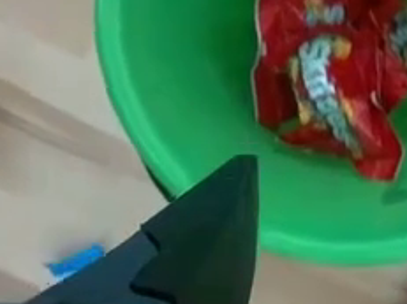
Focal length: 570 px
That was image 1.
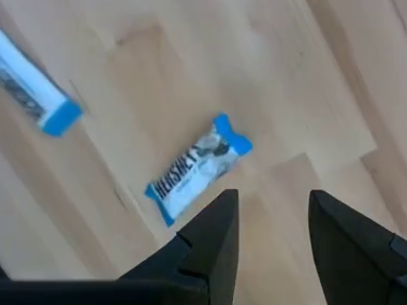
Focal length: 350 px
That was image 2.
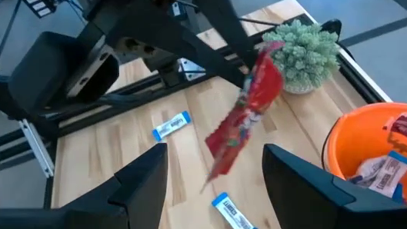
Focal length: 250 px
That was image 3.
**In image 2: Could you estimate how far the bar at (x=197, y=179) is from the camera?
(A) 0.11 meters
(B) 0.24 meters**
B

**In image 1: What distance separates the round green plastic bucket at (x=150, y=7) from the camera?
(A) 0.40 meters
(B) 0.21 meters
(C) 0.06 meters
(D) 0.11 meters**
B

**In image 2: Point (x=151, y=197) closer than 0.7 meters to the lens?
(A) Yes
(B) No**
A

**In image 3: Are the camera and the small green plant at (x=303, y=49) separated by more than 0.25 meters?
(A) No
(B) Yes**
B

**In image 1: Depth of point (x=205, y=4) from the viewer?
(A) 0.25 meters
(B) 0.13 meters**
A

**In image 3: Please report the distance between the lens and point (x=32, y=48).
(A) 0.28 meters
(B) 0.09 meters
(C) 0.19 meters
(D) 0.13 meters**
D

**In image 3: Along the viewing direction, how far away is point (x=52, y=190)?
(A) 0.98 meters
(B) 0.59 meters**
B

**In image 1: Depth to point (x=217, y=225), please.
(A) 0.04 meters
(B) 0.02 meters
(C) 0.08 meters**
C

